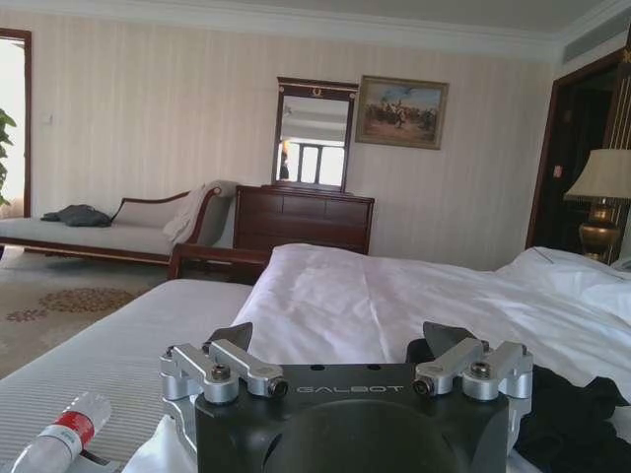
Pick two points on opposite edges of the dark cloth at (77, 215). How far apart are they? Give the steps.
Actual size ≈ 59.3 cm
Endpoints: (44, 214), (108, 216)
Size in the image = √((108 - 44)² + (216 - 214)²) = 64 px
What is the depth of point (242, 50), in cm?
356.2
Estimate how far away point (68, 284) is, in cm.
292.2
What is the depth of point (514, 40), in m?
3.514
